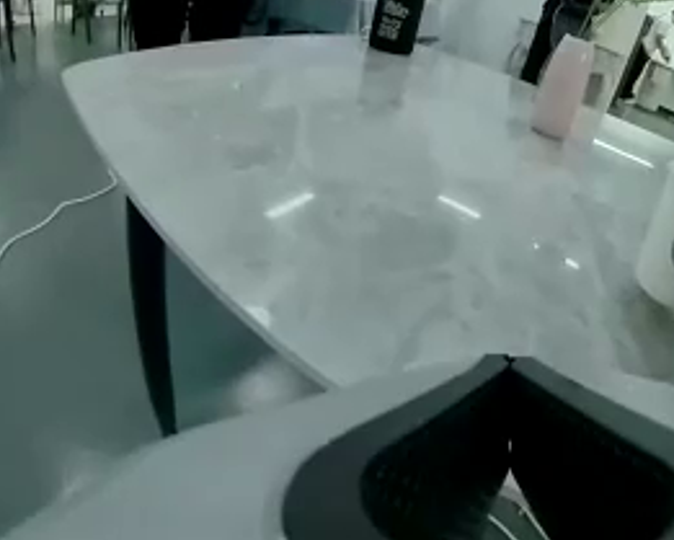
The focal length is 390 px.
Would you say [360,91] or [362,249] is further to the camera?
[360,91]

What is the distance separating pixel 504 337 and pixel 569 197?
0.618 feet

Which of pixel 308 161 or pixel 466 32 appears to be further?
pixel 466 32

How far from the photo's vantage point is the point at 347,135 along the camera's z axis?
0.34 meters

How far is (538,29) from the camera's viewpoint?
2.29 meters

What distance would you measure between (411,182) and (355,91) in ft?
0.65

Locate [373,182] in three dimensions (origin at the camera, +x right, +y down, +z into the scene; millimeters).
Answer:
(24, -63, 285)

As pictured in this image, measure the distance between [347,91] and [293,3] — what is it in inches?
45.23

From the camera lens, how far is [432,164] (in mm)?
316

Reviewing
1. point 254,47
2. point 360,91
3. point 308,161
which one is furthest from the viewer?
point 254,47

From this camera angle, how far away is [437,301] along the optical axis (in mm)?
202

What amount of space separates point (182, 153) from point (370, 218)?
14.4 centimetres

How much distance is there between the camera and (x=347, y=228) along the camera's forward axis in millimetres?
242

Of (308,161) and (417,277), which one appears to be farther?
(308,161)

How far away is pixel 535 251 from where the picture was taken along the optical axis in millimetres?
235

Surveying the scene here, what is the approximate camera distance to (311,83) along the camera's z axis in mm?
428

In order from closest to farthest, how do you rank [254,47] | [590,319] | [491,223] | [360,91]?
1. [590,319]
2. [491,223]
3. [360,91]
4. [254,47]

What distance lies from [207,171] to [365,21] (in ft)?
3.92

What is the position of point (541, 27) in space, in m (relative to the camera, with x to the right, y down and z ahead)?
(1.410, -1.816, 2.256)

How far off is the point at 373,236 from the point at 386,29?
50.7cm

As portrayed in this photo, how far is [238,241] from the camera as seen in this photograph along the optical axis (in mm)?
226

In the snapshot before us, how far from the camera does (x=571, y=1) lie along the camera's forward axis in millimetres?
1951

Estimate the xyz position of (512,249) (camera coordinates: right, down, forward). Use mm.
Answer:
(111, -10, 237)
